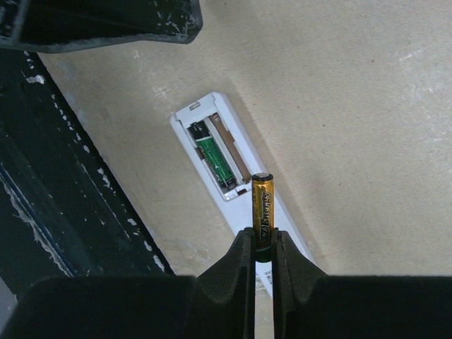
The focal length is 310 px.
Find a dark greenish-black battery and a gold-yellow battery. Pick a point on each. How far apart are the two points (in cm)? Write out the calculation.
Dark greenish-black battery: at (198, 130), depth ≈ 18.2 cm
Gold-yellow battery: at (262, 179), depth ≈ 13.7 cm
Difference across the image ≈ 4.8 cm
Depth difference = 18.2 - 13.7 = 4.5 cm
Total distance = √(difference across the image² + depth difference²) = √(4.8² + 4.5²) = 6.6 cm
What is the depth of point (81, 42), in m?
0.09
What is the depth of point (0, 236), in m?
0.21
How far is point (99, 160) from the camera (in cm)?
20.7
